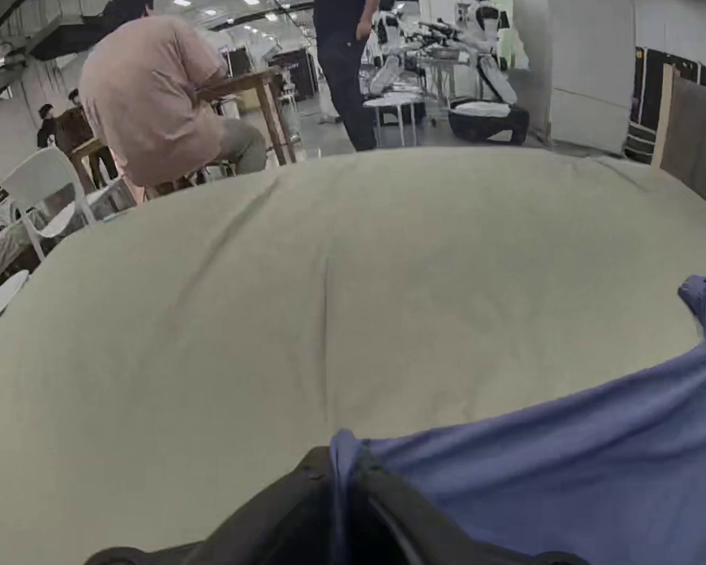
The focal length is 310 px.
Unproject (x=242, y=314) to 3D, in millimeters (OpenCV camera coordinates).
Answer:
(-111, 31, 296)

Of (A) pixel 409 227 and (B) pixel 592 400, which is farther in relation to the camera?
(A) pixel 409 227

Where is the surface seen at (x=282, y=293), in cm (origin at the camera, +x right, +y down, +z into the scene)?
(-7.3, 1.1, 31.5)

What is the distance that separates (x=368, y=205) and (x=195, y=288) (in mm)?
270

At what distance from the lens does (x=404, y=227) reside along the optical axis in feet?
1.291

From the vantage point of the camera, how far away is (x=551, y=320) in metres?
0.250

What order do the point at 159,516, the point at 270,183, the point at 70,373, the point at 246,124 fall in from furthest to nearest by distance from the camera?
the point at 246,124
the point at 270,183
the point at 70,373
the point at 159,516

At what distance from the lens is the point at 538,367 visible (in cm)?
21.5

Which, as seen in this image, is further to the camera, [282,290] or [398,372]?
[282,290]

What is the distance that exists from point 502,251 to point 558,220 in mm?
149

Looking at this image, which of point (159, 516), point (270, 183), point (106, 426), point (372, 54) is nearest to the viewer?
point (159, 516)

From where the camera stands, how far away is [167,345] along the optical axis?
0.274 meters

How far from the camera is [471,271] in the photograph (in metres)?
0.314

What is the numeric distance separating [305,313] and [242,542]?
0.786ft

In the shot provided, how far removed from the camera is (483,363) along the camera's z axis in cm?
22.5

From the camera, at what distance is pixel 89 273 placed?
0.444 meters

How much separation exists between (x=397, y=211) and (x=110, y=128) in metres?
1.096

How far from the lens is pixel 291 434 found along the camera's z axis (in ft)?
0.640

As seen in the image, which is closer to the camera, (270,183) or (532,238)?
(532,238)

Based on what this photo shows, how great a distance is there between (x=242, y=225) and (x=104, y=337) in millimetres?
261

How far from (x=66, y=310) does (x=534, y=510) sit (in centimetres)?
63.8

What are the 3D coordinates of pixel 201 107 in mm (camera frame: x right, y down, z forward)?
(-559, -688, 971)

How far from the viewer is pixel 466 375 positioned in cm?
21.9
